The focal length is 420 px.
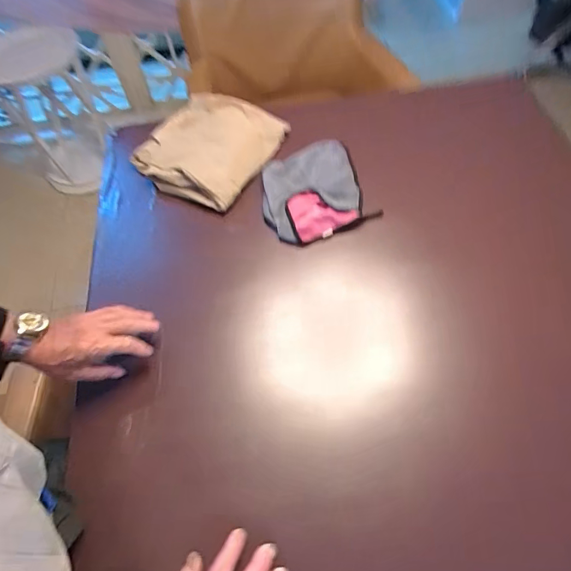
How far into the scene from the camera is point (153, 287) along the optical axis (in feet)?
2.374

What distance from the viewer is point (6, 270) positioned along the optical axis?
1.914 m

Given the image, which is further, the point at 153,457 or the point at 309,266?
the point at 309,266

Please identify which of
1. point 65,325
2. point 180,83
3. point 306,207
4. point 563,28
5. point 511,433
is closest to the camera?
point 65,325

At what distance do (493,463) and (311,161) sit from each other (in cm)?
65.0

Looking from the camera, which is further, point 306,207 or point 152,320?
point 306,207

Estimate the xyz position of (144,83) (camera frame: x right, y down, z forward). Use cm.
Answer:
(-68.0, -97.5, 202.3)

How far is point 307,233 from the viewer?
2.469 feet

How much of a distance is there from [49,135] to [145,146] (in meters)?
1.524

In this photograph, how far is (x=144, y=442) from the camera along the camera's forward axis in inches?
25.54

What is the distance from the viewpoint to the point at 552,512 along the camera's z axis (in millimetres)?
578

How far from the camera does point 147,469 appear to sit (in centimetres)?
63.3

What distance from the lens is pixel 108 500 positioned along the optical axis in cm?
61.9

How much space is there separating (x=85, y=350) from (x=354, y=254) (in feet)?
1.468

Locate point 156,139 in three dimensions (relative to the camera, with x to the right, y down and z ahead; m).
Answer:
(-0.275, -0.313, 0.898)

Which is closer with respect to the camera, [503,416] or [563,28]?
[503,416]

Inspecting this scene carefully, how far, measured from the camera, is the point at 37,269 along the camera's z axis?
1.919 meters

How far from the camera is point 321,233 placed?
755 mm

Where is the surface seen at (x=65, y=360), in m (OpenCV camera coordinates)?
(-0.288, 0.098, 0.549)

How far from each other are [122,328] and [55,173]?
1.692 metres

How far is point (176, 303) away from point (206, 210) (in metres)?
0.208

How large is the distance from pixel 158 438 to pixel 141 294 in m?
0.235

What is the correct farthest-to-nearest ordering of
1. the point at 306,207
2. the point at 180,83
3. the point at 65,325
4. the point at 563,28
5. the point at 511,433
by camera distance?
the point at 563,28, the point at 180,83, the point at 306,207, the point at 511,433, the point at 65,325
